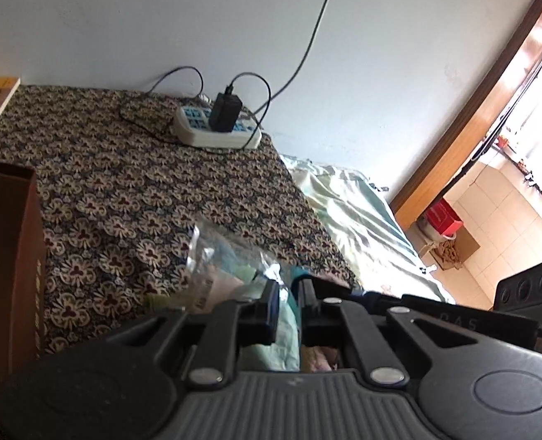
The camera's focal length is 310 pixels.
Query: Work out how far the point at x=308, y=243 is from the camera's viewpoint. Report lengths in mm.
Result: approx. 478 mm
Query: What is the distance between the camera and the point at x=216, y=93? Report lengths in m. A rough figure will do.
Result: approx. 0.69 m
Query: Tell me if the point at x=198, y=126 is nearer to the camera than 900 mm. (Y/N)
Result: Y
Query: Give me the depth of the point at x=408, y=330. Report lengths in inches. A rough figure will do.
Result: approx. 3 in
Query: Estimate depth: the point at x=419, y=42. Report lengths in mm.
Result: approx. 785 mm
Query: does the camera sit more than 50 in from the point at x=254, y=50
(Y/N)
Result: N
